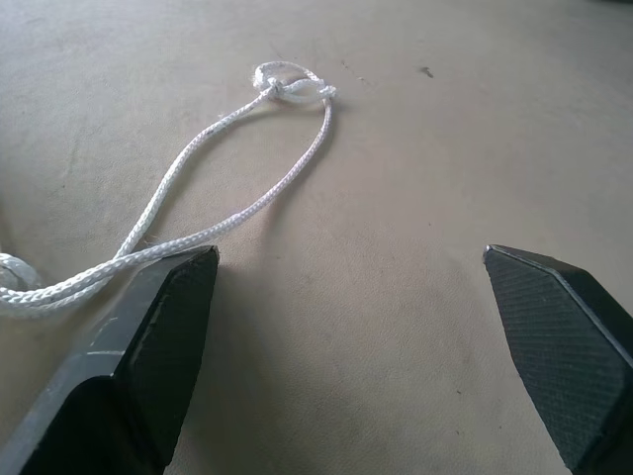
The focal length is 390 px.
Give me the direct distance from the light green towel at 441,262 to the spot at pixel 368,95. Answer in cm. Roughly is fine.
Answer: The camera can't see the light green towel from here.
